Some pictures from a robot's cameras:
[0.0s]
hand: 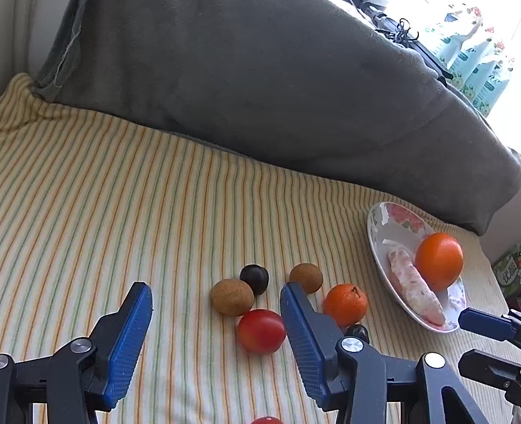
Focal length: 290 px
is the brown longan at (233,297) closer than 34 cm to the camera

yes

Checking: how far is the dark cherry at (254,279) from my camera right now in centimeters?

Approximately 21.0 cm.

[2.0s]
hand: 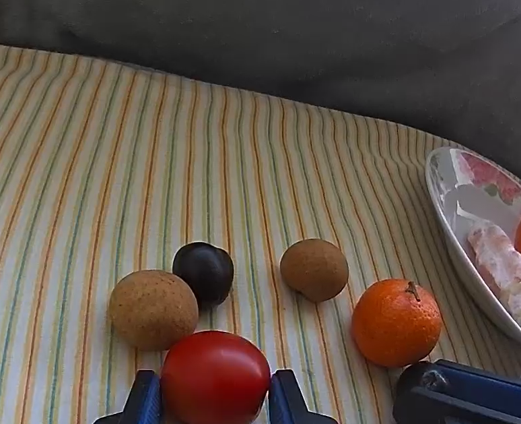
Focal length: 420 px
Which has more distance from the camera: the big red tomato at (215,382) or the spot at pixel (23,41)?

The spot at pixel (23,41) is farther.

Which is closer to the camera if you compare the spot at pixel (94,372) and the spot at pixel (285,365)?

The spot at pixel (94,372) is closer.

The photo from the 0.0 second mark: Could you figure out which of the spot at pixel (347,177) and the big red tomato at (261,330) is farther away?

The spot at pixel (347,177) is more distant.

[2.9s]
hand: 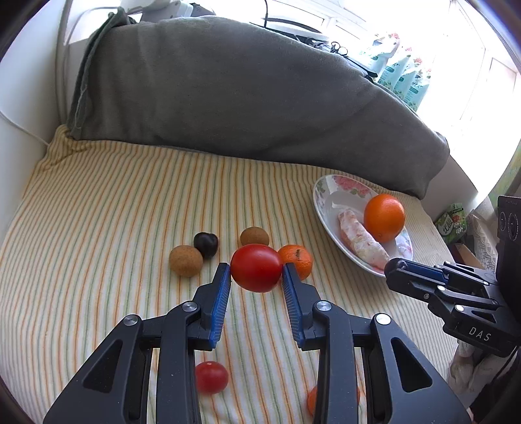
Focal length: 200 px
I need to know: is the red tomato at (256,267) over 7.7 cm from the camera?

yes

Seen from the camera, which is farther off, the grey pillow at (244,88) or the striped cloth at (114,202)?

The grey pillow lies farther out.

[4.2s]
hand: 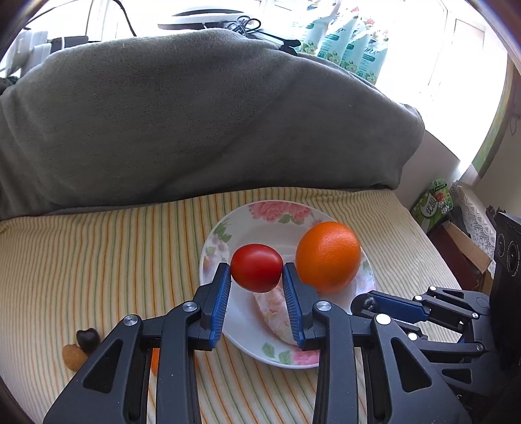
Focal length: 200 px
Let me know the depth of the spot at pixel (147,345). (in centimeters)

The depth is 6.3 cm.

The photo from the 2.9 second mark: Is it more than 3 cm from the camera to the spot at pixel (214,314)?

yes

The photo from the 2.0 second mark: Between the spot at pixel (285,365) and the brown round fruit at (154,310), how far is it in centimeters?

Close to 5.3 cm.

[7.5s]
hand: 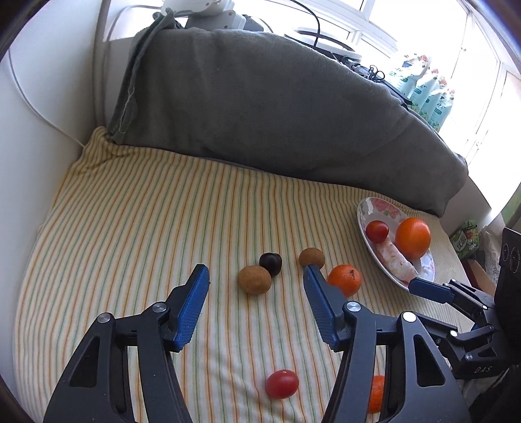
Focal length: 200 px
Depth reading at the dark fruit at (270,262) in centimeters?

Roughly 18.4 cm.

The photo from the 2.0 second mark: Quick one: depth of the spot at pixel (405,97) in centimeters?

Somewhere near 29.5 cm.

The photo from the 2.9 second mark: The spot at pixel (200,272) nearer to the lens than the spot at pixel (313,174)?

yes

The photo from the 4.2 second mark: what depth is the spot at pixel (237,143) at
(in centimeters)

Looks like 20.9 cm.

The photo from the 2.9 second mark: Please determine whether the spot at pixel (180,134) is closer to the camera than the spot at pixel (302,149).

yes

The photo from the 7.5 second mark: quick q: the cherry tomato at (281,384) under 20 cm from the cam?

yes

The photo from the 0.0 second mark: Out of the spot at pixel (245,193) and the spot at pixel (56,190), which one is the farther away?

It would be the spot at pixel (245,193).

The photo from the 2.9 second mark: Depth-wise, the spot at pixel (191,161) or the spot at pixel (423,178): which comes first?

the spot at pixel (191,161)

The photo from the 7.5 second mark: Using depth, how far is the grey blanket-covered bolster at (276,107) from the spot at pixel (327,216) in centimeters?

About 16.4 cm apart.

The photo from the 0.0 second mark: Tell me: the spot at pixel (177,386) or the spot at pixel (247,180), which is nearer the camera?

Pretty sure it's the spot at pixel (177,386).

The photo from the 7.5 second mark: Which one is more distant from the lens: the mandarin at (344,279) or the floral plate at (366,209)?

The floral plate is further away.

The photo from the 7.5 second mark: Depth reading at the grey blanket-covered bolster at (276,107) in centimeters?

The grey blanket-covered bolster at (276,107) sits about 22.4 cm away.

